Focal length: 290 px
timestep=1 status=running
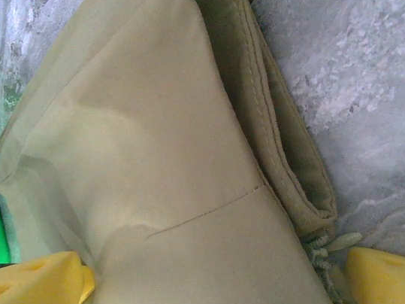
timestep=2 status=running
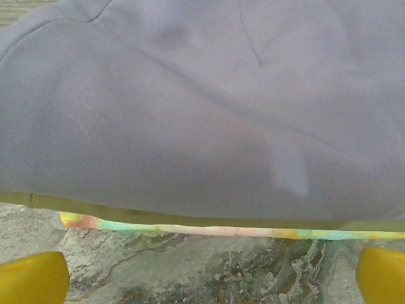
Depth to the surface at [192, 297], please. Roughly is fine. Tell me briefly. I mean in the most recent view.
It's roughly 6 inches from the lens.
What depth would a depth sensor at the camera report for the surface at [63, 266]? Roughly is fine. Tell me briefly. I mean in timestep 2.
About 4 inches from the camera.
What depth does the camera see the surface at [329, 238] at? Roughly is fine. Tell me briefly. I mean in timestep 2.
It's about 6 inches away.
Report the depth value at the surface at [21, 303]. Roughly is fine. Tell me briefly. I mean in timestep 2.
Approximately 3 inches.
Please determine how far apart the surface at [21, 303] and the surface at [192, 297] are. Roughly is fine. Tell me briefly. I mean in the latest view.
Best guess: 3 inches.
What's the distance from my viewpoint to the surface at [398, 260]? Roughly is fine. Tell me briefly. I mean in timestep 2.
Estimated at 3 inches.
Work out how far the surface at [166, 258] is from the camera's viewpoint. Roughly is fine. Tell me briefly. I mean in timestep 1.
About 6 inches.
